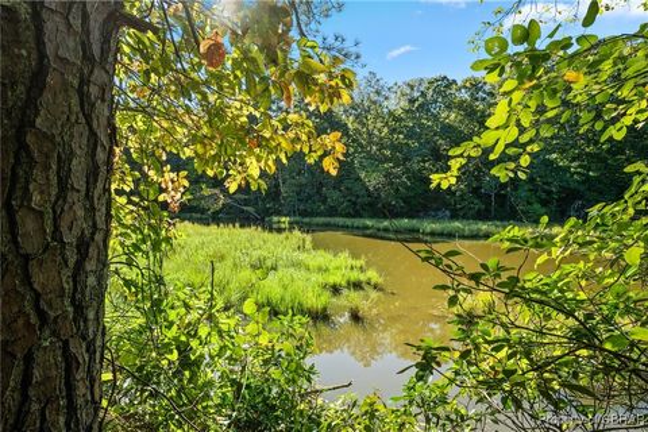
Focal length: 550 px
The surface at (x=267, y=353) closer than 400 centimetres to the lens? yes
Depth reading at the orange autumn leaf seen at (x=212, y=50)? Tell me briefly. 152 centimetres, roughly.
Depth estimate for the surface at (x=35, y=64), please. Tell me briefly. About 139 centimetres.
Checking: how far is the surface at (x=24, y=235) from my camera right now? Tell me briefly. Somewhere near 139 centimetres.
Measure the orange autumn leaf seen at (x=212, y=50) to the surface at (x=43, y=370), straight line. Tell me briefly. roughly 94 centimetres
Camera distance of the surface at (x=43, y=370)? Tell me briefly. Somewhere near 140 centimetres.
